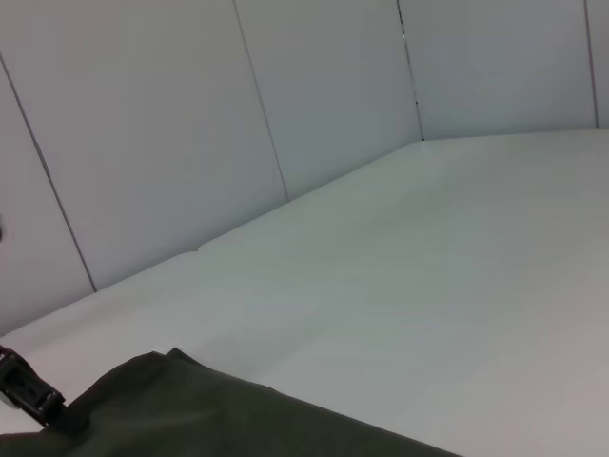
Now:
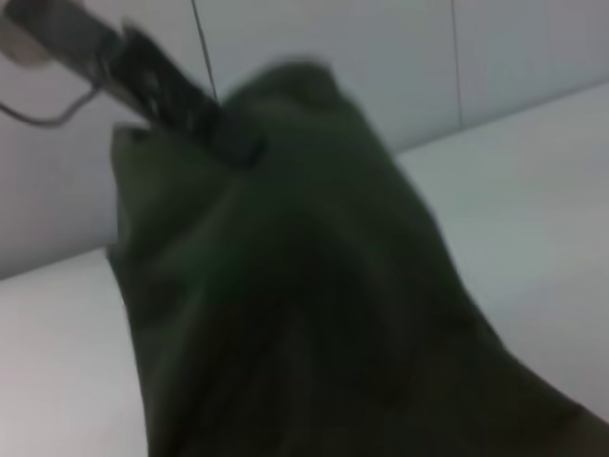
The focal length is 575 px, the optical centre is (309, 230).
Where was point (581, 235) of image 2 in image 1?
[362, 277]
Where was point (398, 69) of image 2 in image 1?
[224, 159]
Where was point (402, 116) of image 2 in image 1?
[235, 197]
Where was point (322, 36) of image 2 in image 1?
[152, 140]
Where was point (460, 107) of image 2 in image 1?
[283, 183]
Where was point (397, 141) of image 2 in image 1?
[234, 218]
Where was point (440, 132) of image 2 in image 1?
[270, 206]
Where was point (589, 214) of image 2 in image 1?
[369, 260]
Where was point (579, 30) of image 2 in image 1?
[370, 112]
